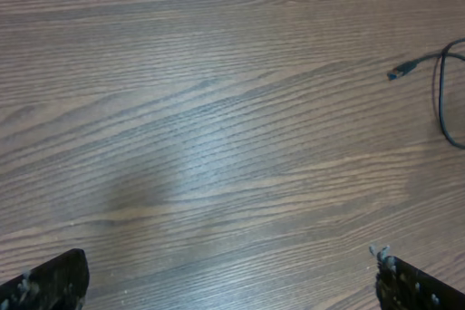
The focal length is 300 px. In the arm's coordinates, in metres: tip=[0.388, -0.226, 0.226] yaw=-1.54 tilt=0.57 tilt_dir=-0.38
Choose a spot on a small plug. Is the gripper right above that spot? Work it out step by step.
Small plug: pixel (403, 68)
Where the gripper would land: (184, 207)
Offset right in the picture: about 0.284 m
Offset up in the picture: about 0.180 m
Picture right, in the arm's axes = (cos(yaw), sin(yaw)) = (cos(-1.54), sin(-1.54)) = (0.031, -1.000)
Picture up, in the arm's axes = (-sin(yaw), cos(yaw)) = (1.000, 0.031)
Move = offset right * picture right + offset up * picture up = 0.284 * (0.031, -1.000) + 0.180 * (1.000, 0.031) = (0.189, -0.278) m
New position = tip + move = (0.388, -0.226) + (0.189, -0.278) = (0.577, -0.504) m
Length of the move = sqrt(0.189^2 + (-0.278)^2) = 0.336 m
Lined up (within 0.02 m)? 0.336 >= 0.02, so no
